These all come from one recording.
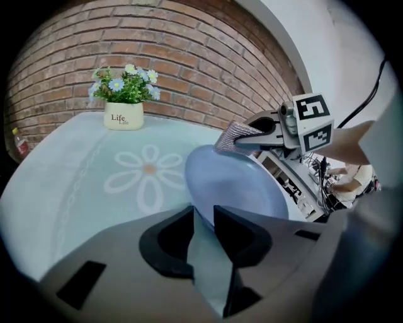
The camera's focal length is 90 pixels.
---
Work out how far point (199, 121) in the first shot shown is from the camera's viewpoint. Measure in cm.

Close to 47.9 cm.

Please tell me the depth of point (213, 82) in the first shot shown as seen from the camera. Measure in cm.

The depth is 36.6 cm.

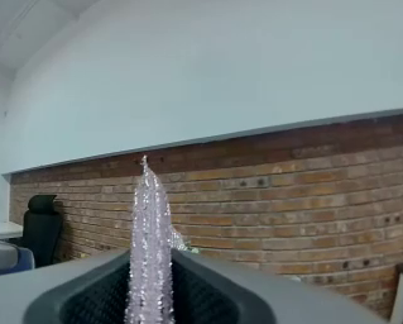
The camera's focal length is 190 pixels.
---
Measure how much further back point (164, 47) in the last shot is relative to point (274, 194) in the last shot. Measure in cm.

14.9 cm, approximately.

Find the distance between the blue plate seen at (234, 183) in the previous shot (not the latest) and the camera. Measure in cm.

Around 20.9 cm.

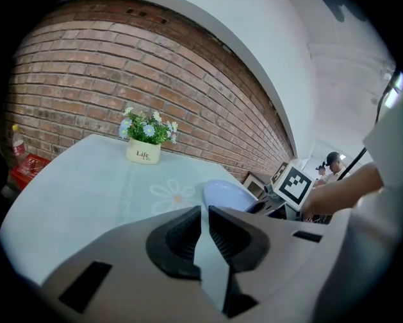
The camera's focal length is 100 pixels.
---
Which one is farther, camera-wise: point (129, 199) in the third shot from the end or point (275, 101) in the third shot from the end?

Point (275, 101) in the third shot from the end is the more distant one.

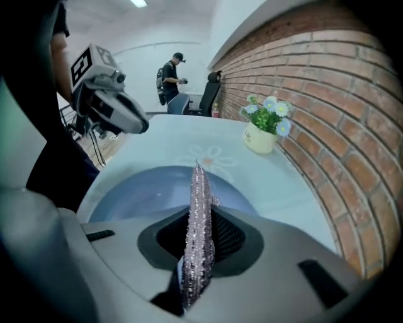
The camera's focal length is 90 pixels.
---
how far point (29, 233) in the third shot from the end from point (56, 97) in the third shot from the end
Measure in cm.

Best guess: 126.9 cm.

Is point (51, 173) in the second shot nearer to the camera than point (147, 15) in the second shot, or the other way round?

Closer: point (147, 15) in the second shot

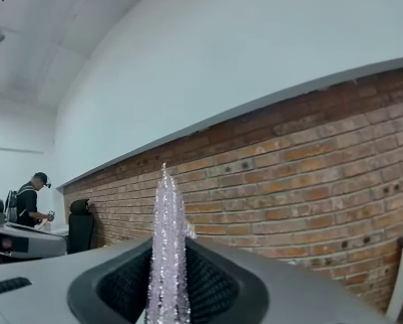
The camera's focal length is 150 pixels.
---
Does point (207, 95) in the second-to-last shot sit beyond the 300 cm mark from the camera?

No.

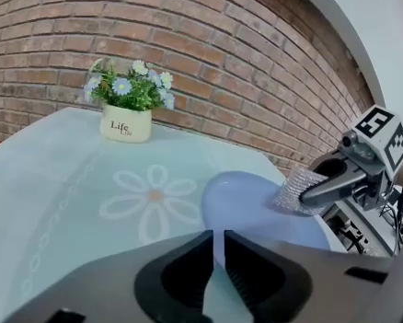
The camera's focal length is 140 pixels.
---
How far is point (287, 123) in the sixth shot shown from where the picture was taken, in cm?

About 55.3 cm from the camera.

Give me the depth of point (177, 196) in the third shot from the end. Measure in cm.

Estimated at 15.5 cm.

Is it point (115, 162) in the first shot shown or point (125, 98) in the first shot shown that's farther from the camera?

It would be point (125, 98) in the first shot shown.

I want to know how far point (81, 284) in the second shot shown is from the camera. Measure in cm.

Around 5.6 cm.

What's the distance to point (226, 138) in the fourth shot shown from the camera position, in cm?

It's roughly 34.4 cm from the lens.

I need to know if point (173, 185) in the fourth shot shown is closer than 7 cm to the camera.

No.

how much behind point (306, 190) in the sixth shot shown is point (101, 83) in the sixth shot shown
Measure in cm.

Close to 6.8 cm.

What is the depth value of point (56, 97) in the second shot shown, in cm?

That's 139.4 cm.

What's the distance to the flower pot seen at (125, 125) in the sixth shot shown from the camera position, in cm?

It's about 28.4 cm away.

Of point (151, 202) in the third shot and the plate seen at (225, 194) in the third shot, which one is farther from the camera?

the plate seen at (225, 194) in the third shot

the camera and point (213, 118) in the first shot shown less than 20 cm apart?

No.

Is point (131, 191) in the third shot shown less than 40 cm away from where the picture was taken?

Yes.

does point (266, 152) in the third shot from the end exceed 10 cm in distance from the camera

Yes.

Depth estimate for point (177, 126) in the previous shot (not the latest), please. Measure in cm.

Looks like 73.6 cm.

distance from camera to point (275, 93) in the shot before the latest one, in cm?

About 55.6 cm.

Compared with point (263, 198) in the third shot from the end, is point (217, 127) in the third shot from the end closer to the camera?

No.

